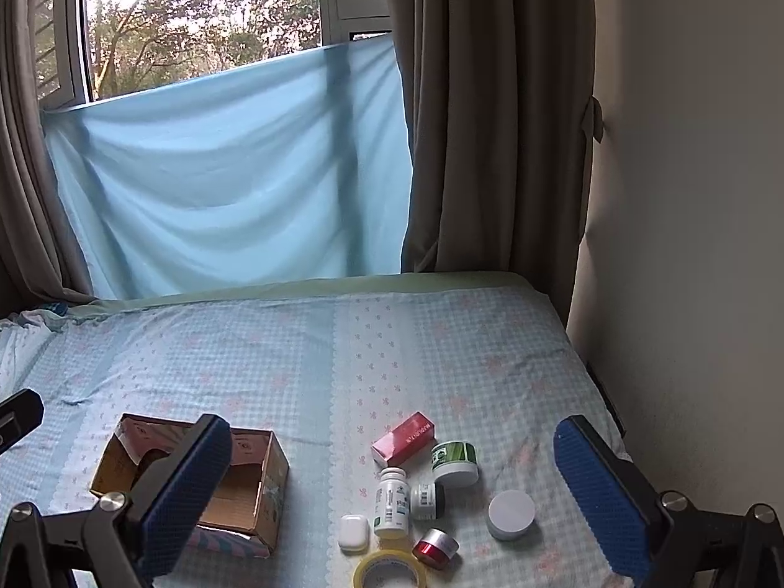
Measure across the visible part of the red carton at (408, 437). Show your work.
Real span ~ 11.4 cm
Endpoints: (375, 462), (431, 421)
Span in pixels = sqrt((431 - 375)**2 + (462 - 421)**2) = 69 px
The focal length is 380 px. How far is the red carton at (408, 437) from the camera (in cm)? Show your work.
Distance from the camera = focal length * real span / span in pixels = 380 * 11.4 / 69 = 62.8 cm
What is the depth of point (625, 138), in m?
0.678
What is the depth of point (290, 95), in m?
0.928
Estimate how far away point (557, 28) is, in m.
0.654
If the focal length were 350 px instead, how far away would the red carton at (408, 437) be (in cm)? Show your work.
Distance from the camera = focal length * real span / span in pixels = 350 * 11.4 / 69 = 57.8 cm
